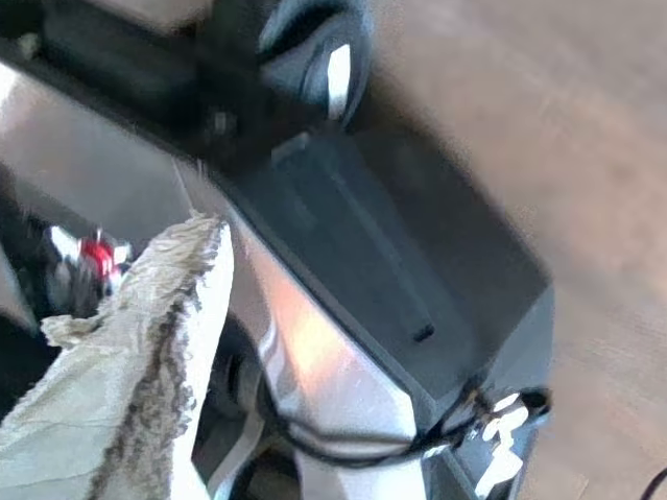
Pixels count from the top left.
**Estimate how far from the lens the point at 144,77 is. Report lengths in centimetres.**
35.4 centimetres, roughly.

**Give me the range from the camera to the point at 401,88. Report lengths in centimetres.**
The camera is 53.7 centimetres from the point at 401,88.

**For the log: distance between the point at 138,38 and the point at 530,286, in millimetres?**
~295 millimetres

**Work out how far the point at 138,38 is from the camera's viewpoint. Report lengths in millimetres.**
Roughly 383 millimetres.

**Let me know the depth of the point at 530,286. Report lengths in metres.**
The camera is 0.469 metres from the point at 530,286.

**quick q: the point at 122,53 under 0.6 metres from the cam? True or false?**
True

